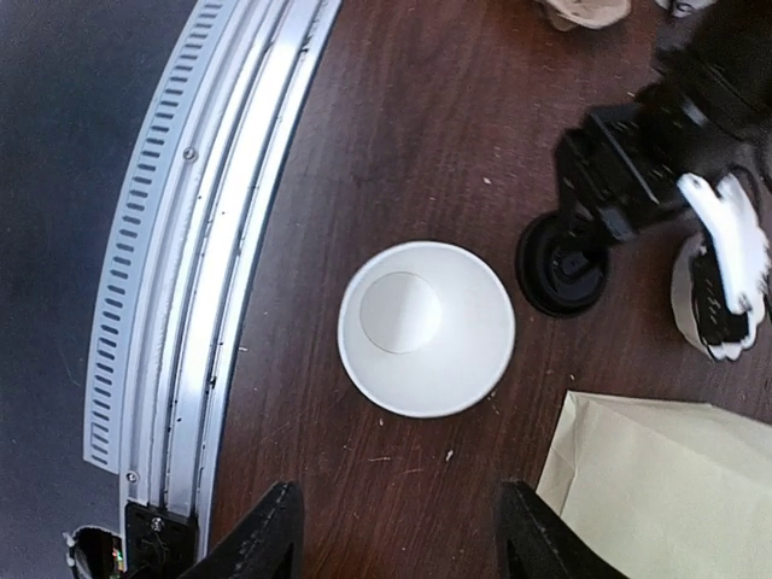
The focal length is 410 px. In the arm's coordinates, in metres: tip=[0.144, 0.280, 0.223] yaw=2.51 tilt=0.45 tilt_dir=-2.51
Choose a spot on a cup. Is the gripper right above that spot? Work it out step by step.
Cup: pixel (425, 328)
Going straight down, the gripper lands at: (357, 363)
Offset right in the picture ≈ 0.049 m
Offset up in the picture ≈ 0.026 m
Picture right, in the arm's axes = (cos(yaw), sin(yaw)) = (cos(2.51), sin(2.51)) = (-0.807, 0.590)
Picture up, in the arm's axes = (-sin(yaw), cos(yaw)) = (-0.590, -0.807)
Move = offset right × picture right + offset up × picture up = 0.049 × (-0.807, 0.590) + 0.026 × (-0.590, -0.807) = (-0.055, 0.008) m
Goal = tip + move = (0.144, 0.280) + (-0.055, 0.008) = (0.089, 0.288) m
Distance to move = √((-0.055)² + 0.008²) = 0.056 m
Lined up (within 0.02 m)? 0.056 ≥ 0.02, so no
